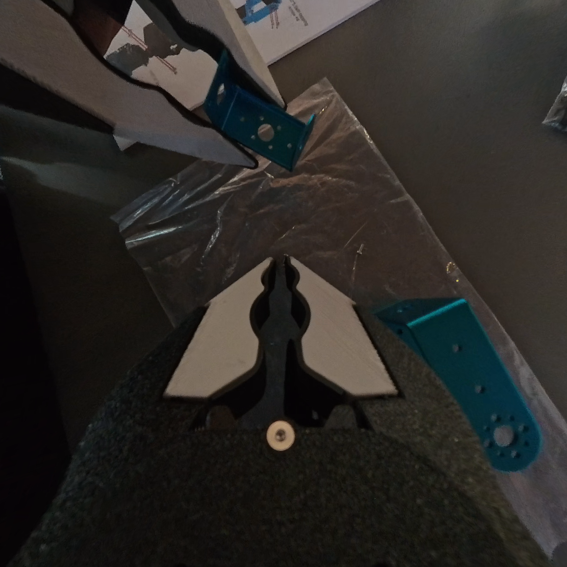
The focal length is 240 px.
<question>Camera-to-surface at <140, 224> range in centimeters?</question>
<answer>Roughly 16.4 cm.</answer>
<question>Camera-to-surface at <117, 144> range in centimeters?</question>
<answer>Roughly 16.9 cm.</answer>
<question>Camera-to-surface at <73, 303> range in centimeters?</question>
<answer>Roughly 16.3 cm.</answer>
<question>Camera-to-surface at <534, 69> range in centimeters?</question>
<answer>Roughly 15.4 cm.</answer>
